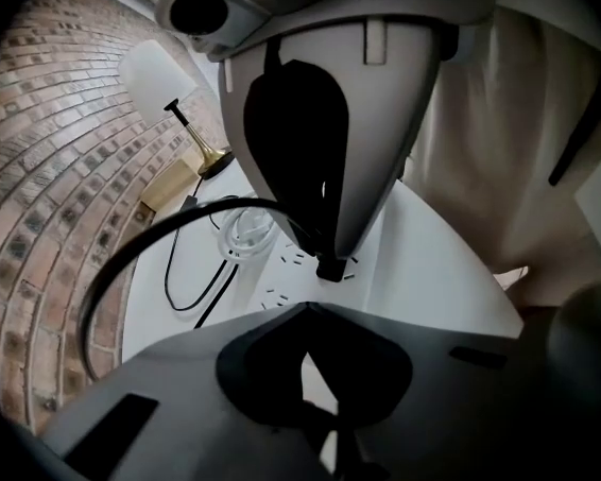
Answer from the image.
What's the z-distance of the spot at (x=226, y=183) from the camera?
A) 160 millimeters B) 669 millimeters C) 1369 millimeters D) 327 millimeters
D)
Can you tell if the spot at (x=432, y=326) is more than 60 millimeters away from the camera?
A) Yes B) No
A)
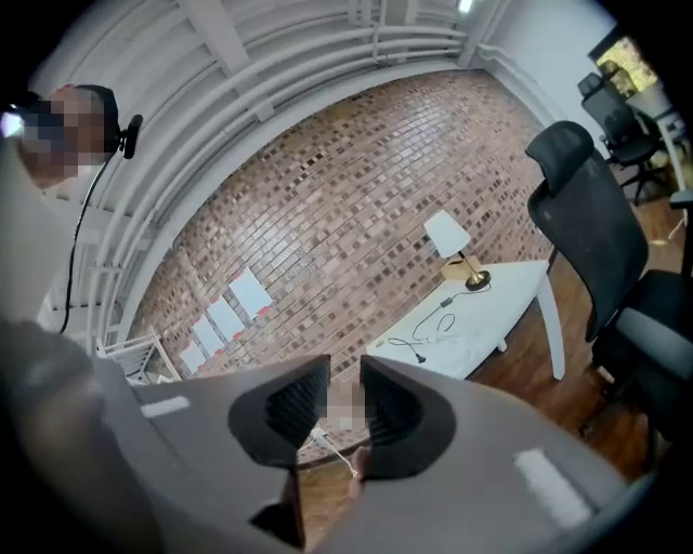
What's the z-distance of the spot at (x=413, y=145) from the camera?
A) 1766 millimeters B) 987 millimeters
B)
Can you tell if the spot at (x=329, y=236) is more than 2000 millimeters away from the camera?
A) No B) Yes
A)
